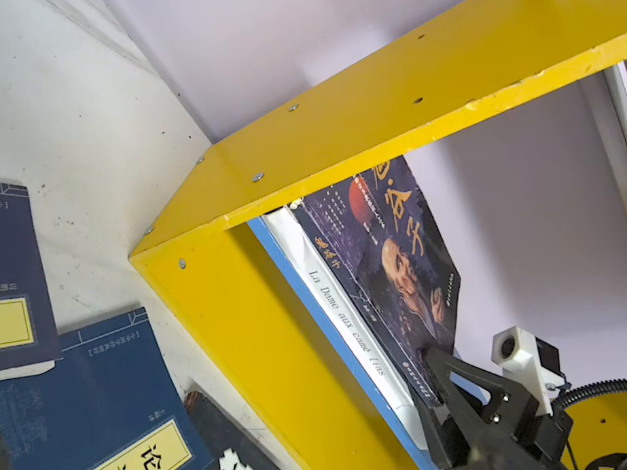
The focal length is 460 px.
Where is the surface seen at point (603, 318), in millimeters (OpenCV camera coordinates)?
(382, 101, 695)

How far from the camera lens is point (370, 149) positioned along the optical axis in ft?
0.954

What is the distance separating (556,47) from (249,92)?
364mm

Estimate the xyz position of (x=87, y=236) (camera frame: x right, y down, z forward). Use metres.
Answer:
(-0.193, 0.001, 0.368)

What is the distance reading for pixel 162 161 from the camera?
47.2cm

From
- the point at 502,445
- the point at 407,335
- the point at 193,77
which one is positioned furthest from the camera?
the point at 193,77

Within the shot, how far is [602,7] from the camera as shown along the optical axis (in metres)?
0.265

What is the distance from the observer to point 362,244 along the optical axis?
1.271 feet

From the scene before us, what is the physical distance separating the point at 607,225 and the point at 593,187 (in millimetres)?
58

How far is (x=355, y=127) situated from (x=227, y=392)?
0.934 feet

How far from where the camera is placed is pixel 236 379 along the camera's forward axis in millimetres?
469

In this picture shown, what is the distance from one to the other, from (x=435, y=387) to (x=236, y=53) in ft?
1.264

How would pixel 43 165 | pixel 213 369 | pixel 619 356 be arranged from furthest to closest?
1. pixel 619 356
2. pixel 213 369
3. pixel 43 165

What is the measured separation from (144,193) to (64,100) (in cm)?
11.0

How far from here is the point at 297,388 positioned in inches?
21.77

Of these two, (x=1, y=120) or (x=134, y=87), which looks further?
(x=134, y=87)

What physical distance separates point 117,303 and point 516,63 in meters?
0.333

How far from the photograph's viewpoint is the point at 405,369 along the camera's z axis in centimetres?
40.5

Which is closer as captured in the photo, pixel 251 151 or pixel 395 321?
pixel 395 321

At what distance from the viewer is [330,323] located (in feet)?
1.277

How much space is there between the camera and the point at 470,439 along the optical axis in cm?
37.6

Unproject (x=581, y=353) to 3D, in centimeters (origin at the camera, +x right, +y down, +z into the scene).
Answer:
(37.9, 15.6, 74.6)

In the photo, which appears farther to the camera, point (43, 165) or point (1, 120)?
point (43, 165)
